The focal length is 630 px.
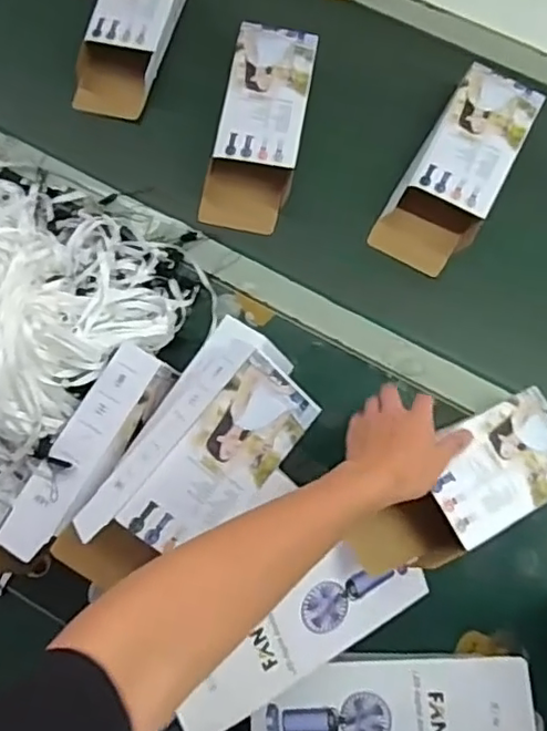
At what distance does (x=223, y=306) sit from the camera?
729 mm

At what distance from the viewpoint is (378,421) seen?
1.913 feet

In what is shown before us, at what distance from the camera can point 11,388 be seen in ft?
1.934

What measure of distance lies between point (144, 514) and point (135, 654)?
21.9 cm

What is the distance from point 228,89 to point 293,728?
2.201ft

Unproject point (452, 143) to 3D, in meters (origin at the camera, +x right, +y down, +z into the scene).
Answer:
(0.206, -0.256, 0.714)

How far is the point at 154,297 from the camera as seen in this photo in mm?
677

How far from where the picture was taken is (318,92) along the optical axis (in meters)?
0.902

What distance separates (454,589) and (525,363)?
451mm

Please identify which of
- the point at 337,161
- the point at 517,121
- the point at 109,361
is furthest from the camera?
the point at 337,161

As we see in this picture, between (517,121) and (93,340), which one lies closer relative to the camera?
(93,340)

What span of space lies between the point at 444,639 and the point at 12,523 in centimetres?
44.0

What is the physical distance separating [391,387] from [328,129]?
48.9cm

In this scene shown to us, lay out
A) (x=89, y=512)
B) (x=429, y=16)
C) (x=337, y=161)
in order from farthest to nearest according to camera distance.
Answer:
1. (x=337, y=161)
2. (x=429, y=16)
3. (x=89, y=512)

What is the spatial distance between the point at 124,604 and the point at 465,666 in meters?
0.390

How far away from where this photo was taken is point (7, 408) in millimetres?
586

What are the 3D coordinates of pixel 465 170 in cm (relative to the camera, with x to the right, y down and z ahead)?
(21.8, -22.3, 70.8)

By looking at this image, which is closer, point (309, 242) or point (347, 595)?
point (347, 595)

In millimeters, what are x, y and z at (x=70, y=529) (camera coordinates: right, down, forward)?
(-181, 145, 574)

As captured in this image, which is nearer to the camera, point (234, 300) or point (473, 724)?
point (473, 724)

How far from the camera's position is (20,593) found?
67.9 centimetres

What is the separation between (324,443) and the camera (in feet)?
2.355

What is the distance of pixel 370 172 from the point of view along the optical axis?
960 mm
